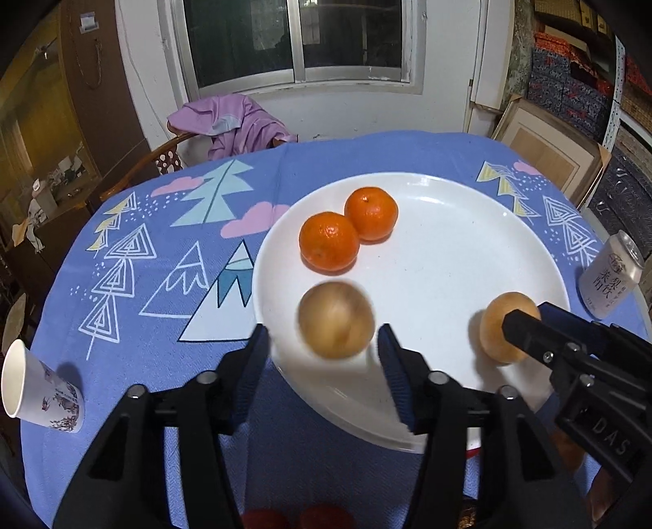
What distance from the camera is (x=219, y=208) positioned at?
276mm

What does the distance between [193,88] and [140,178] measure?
55.3cm

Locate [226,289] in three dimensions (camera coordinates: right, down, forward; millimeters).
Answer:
(-82, 19, 205)

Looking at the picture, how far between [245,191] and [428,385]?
0.944 feet

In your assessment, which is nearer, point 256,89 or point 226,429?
point 226,429

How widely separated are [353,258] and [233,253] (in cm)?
11.5

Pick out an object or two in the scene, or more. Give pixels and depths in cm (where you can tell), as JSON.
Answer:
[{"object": "paper cup", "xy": [37, 391]}, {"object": "silver drink can", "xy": [611, 281]}, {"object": "purple garment", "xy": [241, 122], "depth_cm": 71.6}, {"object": "blurred brown round fruit", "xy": [336, 320], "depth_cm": 12.5}, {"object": "white plate", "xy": [448, 183], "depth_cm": 23.5}]

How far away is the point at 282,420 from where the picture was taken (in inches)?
5.39

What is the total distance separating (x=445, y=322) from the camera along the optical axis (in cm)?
16.7

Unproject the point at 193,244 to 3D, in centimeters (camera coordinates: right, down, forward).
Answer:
(-13.8, -2.5, 24.3)

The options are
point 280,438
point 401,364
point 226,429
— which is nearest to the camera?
point 226,429

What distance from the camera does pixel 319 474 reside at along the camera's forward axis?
113 mm

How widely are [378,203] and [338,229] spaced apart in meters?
0.046

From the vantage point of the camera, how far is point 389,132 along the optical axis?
389 mm

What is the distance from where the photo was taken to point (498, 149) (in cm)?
35.1

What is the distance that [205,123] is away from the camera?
28.46 inches

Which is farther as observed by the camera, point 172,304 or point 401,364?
point 172,304

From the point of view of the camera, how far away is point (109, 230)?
275mm
